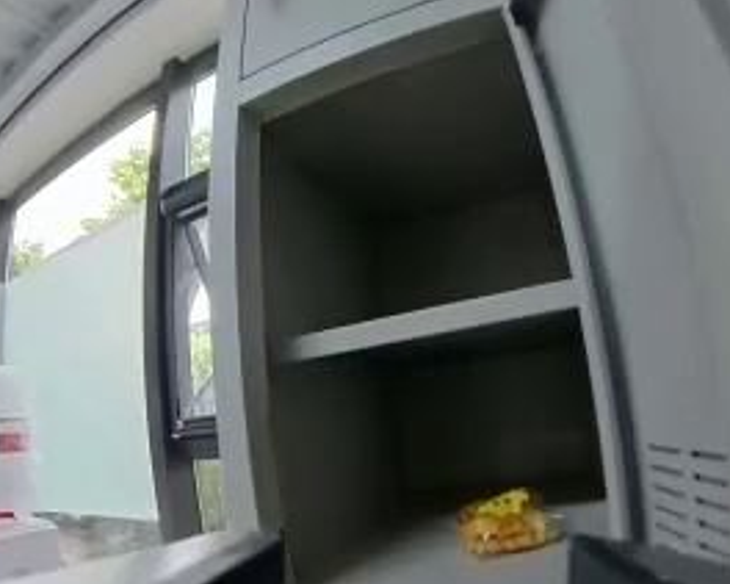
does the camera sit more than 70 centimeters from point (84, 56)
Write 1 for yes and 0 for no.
1
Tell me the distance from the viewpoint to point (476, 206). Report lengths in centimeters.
Looks like 66.5 centimeters.
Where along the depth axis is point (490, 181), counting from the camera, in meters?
Around 0.585 meters.
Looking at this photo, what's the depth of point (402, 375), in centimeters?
The depth is 67.9 centimeters.
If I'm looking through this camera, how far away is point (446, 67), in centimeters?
34.1 centimeters, roughly.
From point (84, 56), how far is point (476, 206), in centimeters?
It's about 180.8 centimeters.
